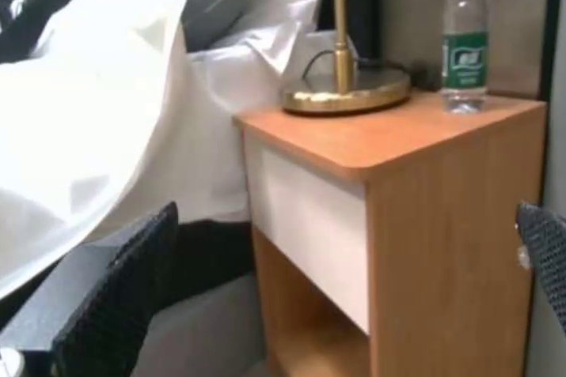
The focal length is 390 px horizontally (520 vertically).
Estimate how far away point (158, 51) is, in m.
0.587
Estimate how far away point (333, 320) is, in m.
0.915
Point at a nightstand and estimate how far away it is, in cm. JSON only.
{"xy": [394, 286], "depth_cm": 45.7}
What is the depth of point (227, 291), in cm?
79.1
